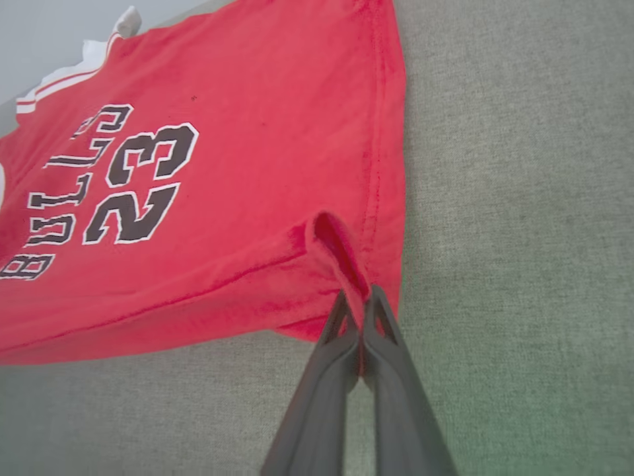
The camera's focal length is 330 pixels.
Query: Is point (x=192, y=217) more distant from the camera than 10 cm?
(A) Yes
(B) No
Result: A
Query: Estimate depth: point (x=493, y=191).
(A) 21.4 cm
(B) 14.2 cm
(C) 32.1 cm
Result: B
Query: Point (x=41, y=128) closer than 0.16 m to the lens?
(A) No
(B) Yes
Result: A
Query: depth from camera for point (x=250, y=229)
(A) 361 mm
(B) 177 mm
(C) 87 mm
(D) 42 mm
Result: B
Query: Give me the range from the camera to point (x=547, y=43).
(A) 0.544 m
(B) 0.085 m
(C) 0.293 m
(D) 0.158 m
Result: D
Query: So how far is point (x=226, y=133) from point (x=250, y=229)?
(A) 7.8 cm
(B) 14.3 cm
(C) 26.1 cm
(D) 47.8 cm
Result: A
